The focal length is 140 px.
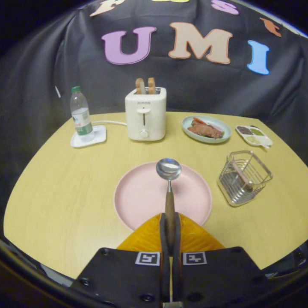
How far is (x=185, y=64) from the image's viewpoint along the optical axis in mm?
583

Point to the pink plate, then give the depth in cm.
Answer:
(139, 198), 28.9 cm

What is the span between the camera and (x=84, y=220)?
24.5 cm

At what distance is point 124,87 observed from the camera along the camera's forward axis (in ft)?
2.313

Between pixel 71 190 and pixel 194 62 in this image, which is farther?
pixel 194 62

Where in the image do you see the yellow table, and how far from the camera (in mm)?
(66, 192), 300 mm

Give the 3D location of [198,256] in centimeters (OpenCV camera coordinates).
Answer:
(2.3, 6.7, 5.6)

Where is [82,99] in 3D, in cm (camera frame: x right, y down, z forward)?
(-24.3, -20.9, 38.8)

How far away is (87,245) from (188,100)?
2.769 ft

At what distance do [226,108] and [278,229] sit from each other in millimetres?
783

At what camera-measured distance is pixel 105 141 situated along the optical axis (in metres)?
0.480

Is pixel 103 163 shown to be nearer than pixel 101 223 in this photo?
No

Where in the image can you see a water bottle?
(81,113)

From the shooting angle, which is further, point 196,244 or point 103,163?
point 103,163

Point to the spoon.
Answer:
(169, 180)

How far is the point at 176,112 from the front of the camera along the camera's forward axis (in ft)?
2.345

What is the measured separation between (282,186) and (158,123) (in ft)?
1.515

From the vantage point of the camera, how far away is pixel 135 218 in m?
0.249

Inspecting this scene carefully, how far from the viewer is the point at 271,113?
0.682m

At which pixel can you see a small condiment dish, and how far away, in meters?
(254,135), 0.508 meters

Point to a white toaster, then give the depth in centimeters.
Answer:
(146,113), 39.3 centimeters

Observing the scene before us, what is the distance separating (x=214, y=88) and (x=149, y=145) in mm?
564

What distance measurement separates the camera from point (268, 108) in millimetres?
664
